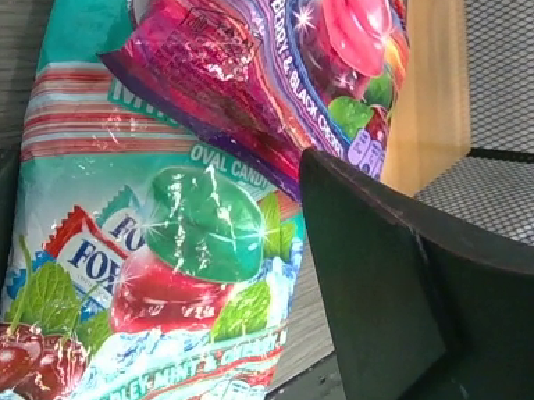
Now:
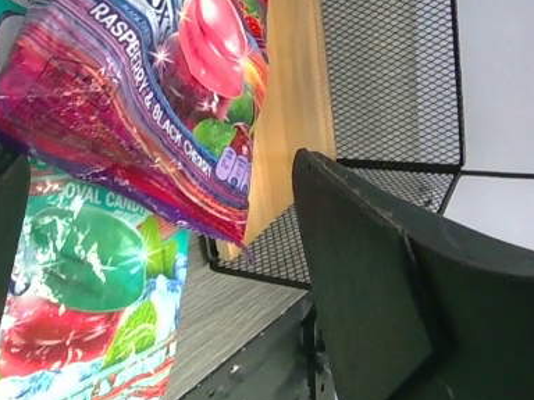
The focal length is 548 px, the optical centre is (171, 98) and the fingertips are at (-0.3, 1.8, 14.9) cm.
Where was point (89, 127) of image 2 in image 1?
[227, 84]
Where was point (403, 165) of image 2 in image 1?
out of view
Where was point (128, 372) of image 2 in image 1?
[235, 352]
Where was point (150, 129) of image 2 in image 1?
[287, 96]
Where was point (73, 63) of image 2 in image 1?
[215, 14]
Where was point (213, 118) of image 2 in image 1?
[349, 97]
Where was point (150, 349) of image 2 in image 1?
[261, 332]
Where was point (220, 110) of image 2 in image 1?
[357, 88]
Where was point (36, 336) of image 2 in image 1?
[146, 294]
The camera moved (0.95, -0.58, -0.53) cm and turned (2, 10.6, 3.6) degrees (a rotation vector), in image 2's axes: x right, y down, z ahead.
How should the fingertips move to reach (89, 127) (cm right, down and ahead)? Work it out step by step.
Match in image 1: (227, 84)
Lens distortion: small
Corrected for the turn = (227, 84) rotated by (-2, -10.6, -3.6) degrees = (125, 103)
Parallax in x = 125 - 89 = 36 px
Pixels from centre = 125 - 171 = -46 px
Depth = (focal length * move right - pixels from centre * move ahead) / parallax = (548 * 0.95 - (-46) * (-0.53)) / 36 = (520.6 - 24.38) / 36 = 496.22 / 36 = 13.8 cm
Right of the camera = (x - centre x) * depth / focal length = (89 - 171) * 13.8 / 548 = -2.1 cm
Down from the camera = (y - centre y) * depth / focal length = (127 - 98) * 13.8 / 548 = 0.7 cm
From the fingertips = (right, down, depth) - fingertips = (-2.1, 0.7, 13.8) - (-0.3, 1.8, 14.9) = (-1.8, -1.1, -1.1) cm
Between the fingers? maybe
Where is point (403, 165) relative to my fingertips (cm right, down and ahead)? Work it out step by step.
Match in image 1: out of view, so can't triangulate
Depth: about 35.2 cm
Right of the camera: about 15.1 cm
Down from the camera: about 4.3 cm
From the fingertips = (right, down, depth) - fingertips = (15.1, 4.3, 35.2) - (-0.3, 1.8, 14.9) = (15.4, 2.5, 20.3) cm
Between the fingers? no
